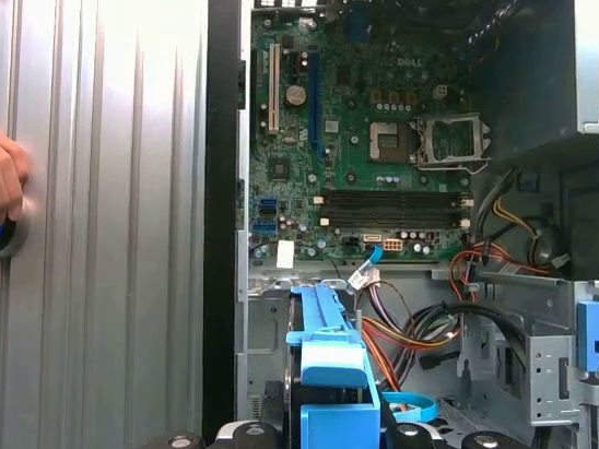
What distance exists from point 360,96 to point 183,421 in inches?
14.59

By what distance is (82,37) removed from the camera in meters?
0.434

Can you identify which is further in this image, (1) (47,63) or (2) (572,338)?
(1) (47,63)

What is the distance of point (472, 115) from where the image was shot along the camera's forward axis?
1.398 ft

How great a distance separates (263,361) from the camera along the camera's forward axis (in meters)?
0.429

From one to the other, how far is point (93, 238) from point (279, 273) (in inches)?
7.40

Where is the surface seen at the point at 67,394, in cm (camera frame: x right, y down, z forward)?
(-22.7, 16.6, 41.5)

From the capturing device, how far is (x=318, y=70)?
0.433 m

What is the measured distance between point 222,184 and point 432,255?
0.851 feet

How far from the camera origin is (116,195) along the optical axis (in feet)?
1.410

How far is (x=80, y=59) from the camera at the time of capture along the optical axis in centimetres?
43.3

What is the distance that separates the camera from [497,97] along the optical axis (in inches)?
16.06

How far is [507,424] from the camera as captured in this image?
373 mm

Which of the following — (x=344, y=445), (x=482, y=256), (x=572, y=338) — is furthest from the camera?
(x=482, y=256)

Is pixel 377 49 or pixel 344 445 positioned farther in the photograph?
pixel 377 49

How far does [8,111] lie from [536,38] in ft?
1.599

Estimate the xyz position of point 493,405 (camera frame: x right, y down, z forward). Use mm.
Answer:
(181, 170, 398)

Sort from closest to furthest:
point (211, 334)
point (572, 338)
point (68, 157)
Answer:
point (211, 334) < point (572, 338) < point (68, 157)

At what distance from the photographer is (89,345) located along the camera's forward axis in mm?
421

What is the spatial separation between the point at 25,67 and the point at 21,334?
0.864 ft

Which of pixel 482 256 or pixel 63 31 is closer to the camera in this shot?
pixel 482 256

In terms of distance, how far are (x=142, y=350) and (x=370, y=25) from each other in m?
0.393

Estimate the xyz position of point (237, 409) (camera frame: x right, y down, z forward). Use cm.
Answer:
(-3.8, 11.3, 26.2)
